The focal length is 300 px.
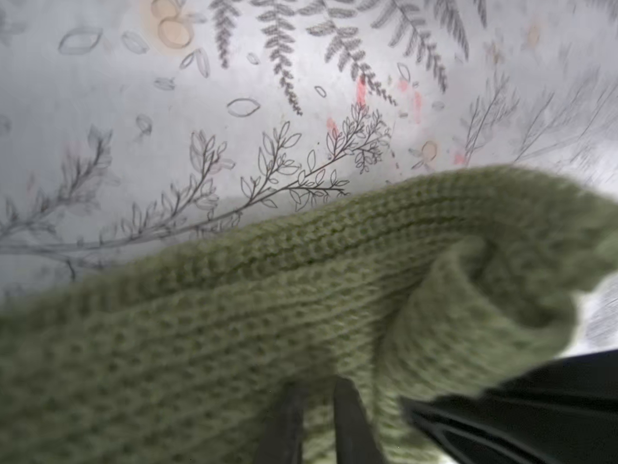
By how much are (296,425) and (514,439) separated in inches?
2.28

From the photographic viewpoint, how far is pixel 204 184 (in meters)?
0.099

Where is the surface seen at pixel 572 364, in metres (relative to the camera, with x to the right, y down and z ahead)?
(0.074, 0.035, 0.083)

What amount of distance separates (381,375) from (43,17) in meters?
0.143

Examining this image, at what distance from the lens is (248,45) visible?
0.098m

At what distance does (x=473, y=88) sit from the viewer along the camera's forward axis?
0.138m

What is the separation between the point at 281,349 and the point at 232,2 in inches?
4.16

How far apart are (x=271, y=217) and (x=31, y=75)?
0.075 m

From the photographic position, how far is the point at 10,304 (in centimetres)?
8.3

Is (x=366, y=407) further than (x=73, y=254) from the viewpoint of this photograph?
Yes

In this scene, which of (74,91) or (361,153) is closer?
(74,91)

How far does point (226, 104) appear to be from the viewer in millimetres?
98

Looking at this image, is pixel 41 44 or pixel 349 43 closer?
pixel 41 44

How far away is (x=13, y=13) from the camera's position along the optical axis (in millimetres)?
75

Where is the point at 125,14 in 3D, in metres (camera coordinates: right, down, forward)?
(-0.052, -0.058, 0.084)

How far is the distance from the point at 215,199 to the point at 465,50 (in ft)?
0.418

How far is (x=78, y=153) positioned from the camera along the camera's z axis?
0.085m

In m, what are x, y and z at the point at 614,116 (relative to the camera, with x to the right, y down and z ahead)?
(0.199, -0.071, 0.188)

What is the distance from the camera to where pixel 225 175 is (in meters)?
0.101

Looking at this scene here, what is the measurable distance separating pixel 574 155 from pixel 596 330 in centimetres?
12.7

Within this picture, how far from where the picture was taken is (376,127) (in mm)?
121
